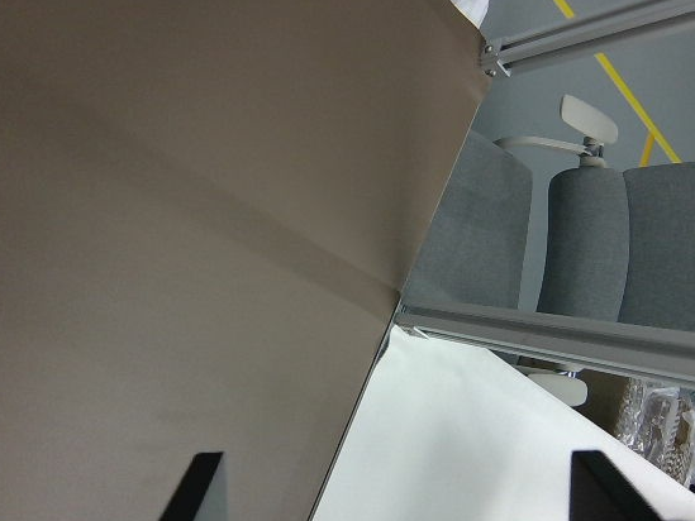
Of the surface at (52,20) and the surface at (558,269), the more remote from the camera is the surface at (558,269).
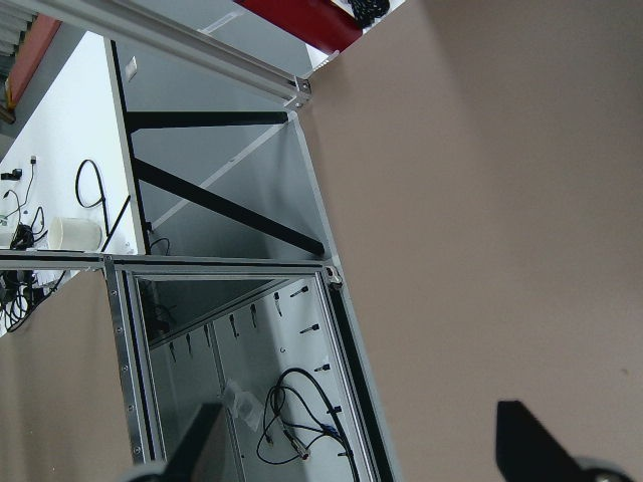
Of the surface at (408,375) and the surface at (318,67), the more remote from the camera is the surface at (318,67).
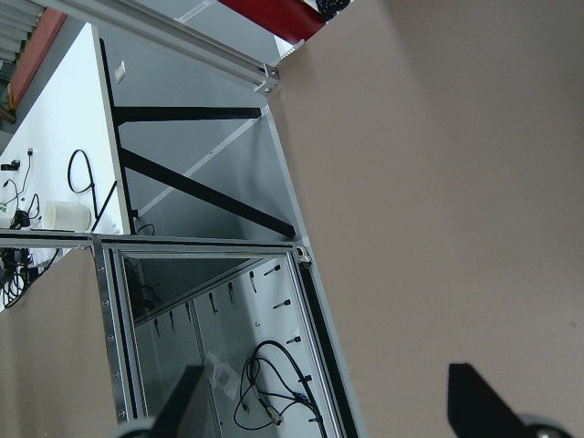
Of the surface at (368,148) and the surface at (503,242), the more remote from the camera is the surface at (368,148).
